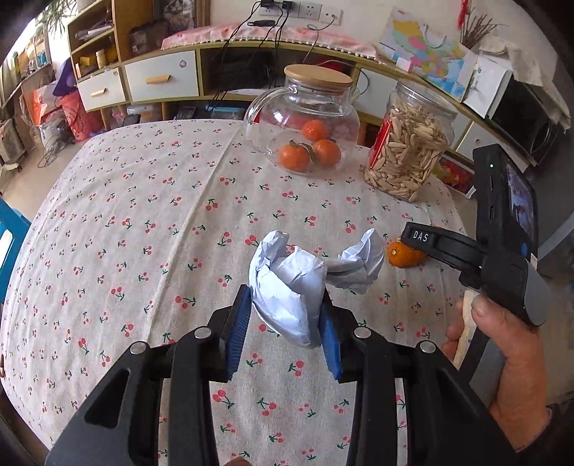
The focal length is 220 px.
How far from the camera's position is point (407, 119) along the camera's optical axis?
0.20 meters

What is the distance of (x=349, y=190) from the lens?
275 mm

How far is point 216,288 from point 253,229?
74 mm

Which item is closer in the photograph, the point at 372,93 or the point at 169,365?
the point at 169,365

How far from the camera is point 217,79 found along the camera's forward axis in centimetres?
64.9

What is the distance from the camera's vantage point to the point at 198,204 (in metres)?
0.24

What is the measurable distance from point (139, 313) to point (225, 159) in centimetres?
21.9

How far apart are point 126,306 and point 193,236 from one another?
0.334 ft

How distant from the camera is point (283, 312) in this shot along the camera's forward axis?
0.325ft

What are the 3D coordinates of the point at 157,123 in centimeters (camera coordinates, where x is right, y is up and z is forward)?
(-24.0, 21.9, 33.3)

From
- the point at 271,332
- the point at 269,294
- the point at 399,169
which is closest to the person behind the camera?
the point at 269,294

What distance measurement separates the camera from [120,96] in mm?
647

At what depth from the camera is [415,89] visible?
17.7cm

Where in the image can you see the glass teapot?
(305, 118)

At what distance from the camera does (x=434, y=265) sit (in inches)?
8.89

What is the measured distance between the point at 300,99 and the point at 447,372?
0.876 ft

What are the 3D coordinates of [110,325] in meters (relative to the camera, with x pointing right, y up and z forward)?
(-0.167, -0.086, 0.153)

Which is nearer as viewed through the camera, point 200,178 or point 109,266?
point 109,266

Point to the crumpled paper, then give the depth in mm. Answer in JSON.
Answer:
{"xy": [287, 283], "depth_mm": 100}
